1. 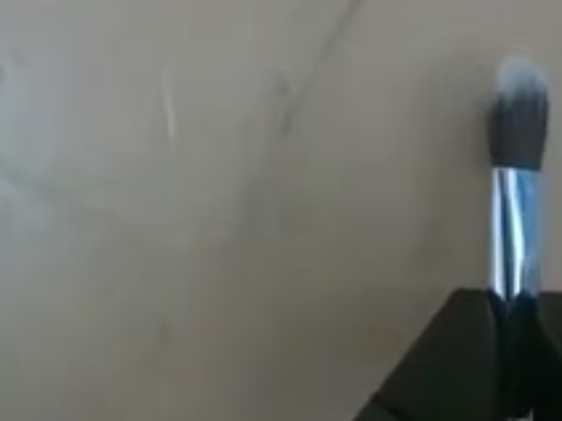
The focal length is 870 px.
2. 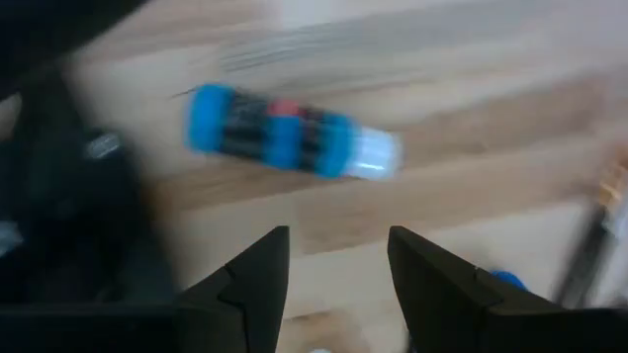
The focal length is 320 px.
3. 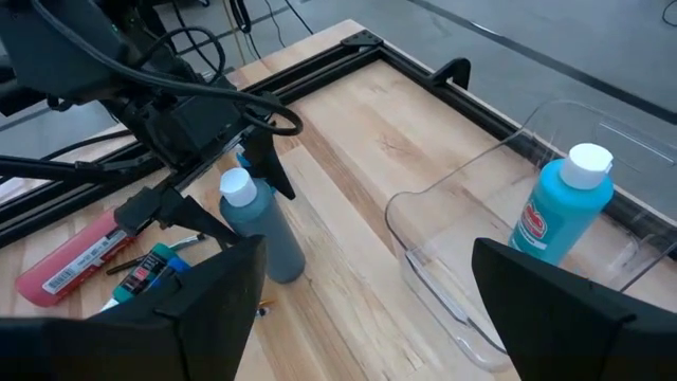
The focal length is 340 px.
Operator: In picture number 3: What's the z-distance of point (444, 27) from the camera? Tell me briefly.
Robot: Depth: 230.5 centimeters.
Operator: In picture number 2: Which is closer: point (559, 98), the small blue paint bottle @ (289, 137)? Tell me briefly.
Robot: The small blue paint bottle @ (289, 137) is in front.
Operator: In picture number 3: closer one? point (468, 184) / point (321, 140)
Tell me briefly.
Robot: Point (468, 184) sits closer.
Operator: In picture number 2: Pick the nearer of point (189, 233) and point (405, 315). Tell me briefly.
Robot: I'd say point (405, 315).
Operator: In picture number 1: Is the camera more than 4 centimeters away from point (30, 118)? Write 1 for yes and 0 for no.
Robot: 1
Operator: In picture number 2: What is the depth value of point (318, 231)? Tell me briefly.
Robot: 19.9 centimeters from the camera.
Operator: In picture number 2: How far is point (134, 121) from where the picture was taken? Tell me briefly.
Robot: I'd estimate 17.2 centimeters.
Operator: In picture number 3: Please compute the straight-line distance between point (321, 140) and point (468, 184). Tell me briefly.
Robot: Best guess: 22.9 centimeters.
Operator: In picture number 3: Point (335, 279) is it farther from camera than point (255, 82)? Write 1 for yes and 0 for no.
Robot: 0
